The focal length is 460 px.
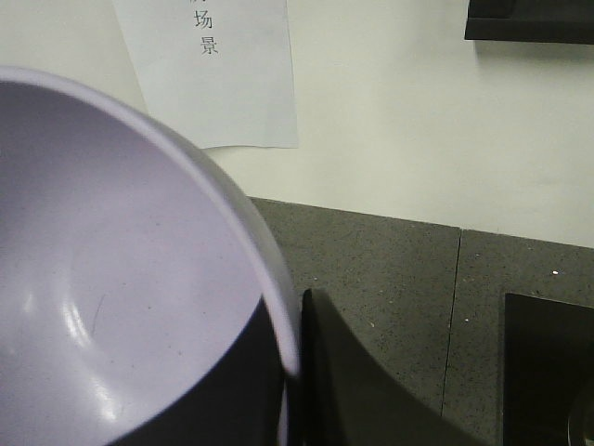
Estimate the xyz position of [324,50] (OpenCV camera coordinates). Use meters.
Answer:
(0.036, -0.184, 0.551)

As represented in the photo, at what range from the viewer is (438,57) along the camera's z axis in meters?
0.510

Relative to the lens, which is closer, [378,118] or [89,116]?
[89,116]

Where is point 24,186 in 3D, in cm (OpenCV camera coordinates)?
(-8.3, -0.6, 14.4)

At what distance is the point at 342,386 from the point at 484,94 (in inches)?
20.27

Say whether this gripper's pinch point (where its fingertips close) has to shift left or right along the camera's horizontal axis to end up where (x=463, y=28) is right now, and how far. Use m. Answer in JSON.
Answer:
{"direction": "right", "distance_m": 0.175}

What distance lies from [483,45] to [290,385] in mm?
488

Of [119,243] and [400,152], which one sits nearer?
[119,243]

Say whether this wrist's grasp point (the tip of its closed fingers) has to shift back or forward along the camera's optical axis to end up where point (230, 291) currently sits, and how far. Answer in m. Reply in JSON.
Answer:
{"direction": "forward", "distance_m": 0.021}

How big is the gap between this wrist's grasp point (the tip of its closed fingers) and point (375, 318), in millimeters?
474

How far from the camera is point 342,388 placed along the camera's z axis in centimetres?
7.3

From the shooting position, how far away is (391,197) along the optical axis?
668mm

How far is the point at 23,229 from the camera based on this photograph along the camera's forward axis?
15.2cm

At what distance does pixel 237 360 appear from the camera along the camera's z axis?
0.082 metres

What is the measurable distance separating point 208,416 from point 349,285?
21.99 inches

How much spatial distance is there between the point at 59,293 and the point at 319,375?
118 millimetres

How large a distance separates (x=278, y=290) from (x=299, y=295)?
1.679ft

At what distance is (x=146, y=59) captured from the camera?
0.619 metres

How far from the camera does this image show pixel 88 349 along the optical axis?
16.1cm

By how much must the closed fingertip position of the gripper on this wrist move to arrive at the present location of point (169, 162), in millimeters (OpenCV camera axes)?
(-35, -42, 10)

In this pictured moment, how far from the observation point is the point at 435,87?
1.755 feet

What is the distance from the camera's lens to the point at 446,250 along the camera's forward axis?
635 millimetres

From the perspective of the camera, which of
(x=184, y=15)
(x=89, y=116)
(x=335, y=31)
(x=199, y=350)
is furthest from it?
(x=184, y=15)

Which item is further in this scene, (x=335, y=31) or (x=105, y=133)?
(x=335, y=31)

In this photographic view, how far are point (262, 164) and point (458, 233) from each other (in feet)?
1.003

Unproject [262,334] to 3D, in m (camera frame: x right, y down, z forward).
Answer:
(-0.006, 0.026, 0.092)

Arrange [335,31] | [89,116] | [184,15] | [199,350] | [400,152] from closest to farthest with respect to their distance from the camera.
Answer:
[89,116], [199,350], [335,31], [184,15], [400,152]
